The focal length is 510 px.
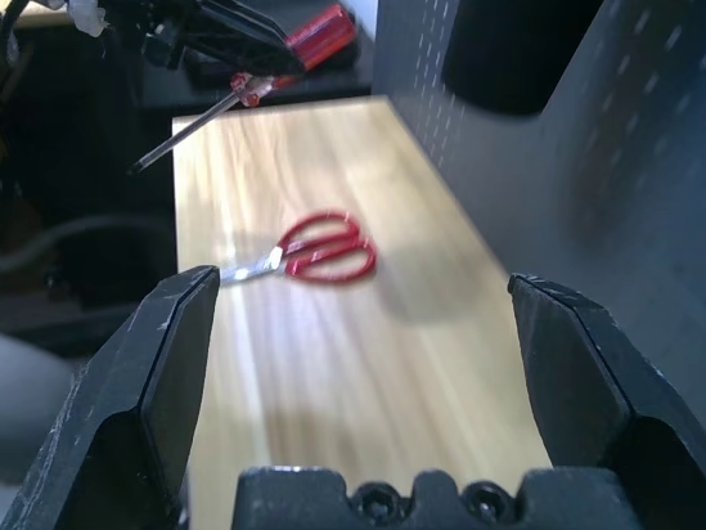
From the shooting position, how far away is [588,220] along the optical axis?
1.166 ft

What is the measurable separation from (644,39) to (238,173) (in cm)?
40.0

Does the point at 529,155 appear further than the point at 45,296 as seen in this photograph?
No

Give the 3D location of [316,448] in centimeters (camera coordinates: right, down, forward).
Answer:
(-2.4, 12.3, 34.4)

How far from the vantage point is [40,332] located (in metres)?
1.004

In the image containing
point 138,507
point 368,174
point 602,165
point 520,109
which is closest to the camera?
point 138,507

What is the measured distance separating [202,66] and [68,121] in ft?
0.814

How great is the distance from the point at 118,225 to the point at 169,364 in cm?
100.5

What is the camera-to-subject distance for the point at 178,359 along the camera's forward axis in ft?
0.300

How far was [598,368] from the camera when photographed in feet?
0.295

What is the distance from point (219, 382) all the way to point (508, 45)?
0.946 feet

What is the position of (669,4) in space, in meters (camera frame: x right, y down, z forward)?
(0.163, -0.134, 0.270)

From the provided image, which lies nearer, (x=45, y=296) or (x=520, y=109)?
(x=520, y=109)

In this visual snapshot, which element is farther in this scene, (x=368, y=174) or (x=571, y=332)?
(x=368, y=174)

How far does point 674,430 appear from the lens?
0.078 m

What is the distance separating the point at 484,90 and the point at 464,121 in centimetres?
24.3

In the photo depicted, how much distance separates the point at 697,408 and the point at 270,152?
0.469m

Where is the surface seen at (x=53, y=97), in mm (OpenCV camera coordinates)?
(-465, -261, 762)

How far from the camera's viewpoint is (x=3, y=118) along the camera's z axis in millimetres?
784

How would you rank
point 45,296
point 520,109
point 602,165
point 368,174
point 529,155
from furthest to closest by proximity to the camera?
point 45,296
point 368,174
point 529,155
point 602,165
point 520,109

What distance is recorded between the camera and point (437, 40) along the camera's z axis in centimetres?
52.6

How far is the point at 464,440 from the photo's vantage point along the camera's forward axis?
1.165ft

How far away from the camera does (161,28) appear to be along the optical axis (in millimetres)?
273
